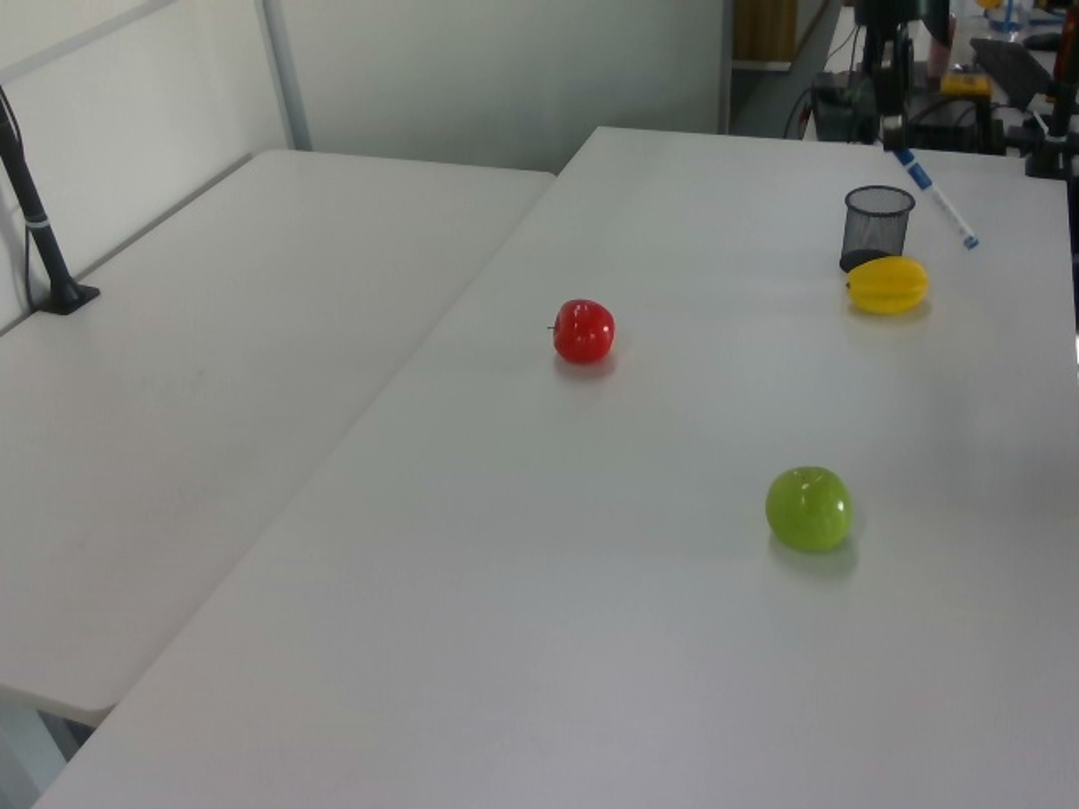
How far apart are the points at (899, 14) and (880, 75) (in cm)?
5.9
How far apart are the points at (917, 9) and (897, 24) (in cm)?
2.3
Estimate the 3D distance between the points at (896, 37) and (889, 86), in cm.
4.6
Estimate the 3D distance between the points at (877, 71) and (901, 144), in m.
0.10
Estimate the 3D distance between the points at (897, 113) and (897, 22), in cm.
9.0
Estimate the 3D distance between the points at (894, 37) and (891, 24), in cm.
1.3
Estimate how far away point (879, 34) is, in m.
1.01
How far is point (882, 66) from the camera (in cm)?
99.8
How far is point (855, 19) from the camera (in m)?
1.03
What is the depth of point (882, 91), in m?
1.02
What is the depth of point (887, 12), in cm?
100.0
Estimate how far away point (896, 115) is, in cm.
105.0
